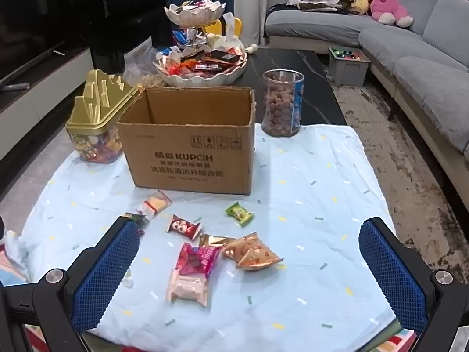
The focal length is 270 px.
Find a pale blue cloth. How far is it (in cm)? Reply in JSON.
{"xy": [314, 181], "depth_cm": 52.2}
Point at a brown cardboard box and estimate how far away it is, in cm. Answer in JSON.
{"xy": [185, 139], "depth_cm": 42.8}
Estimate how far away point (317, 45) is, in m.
2.017
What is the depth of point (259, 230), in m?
0.429
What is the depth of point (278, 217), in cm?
45.0
